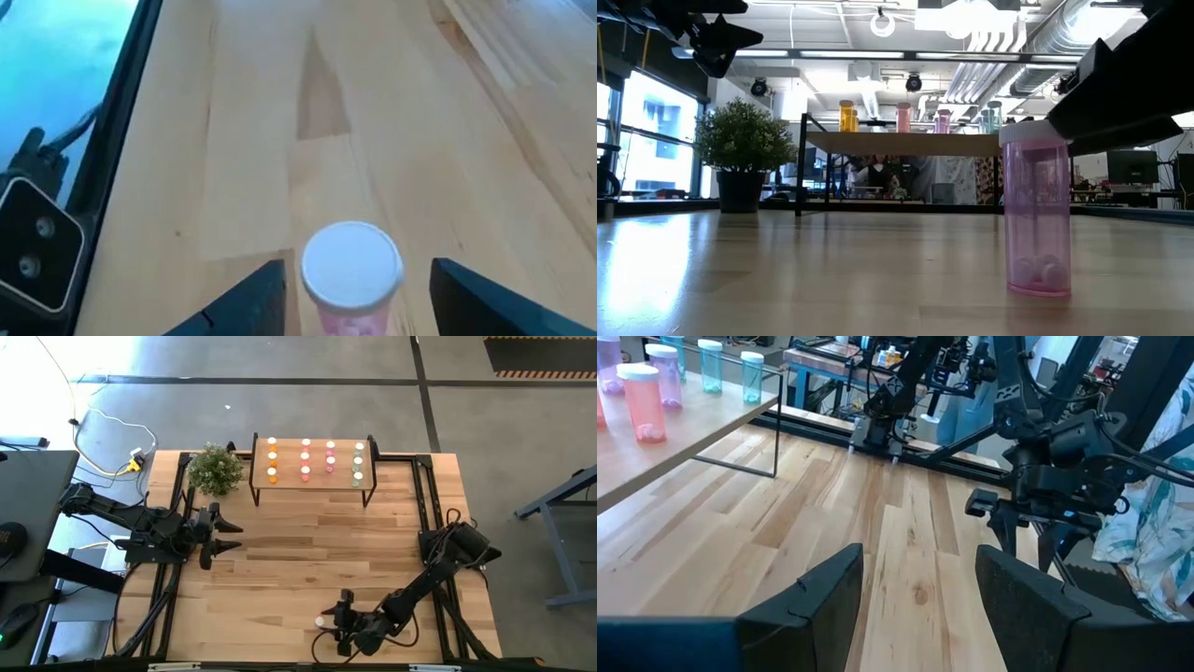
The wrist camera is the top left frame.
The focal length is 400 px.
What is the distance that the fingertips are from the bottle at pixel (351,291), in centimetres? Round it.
~1 centimetre
